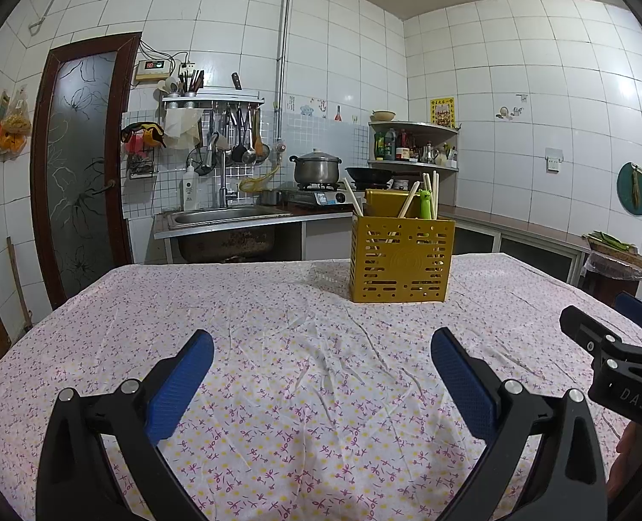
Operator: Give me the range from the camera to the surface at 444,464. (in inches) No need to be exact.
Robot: 5
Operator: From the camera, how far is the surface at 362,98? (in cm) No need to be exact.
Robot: 179
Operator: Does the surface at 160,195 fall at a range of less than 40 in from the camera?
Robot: No
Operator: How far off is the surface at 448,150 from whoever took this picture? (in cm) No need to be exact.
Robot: 181
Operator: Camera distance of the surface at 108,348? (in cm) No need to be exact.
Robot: 23
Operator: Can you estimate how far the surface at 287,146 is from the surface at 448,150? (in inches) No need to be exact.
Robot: 50
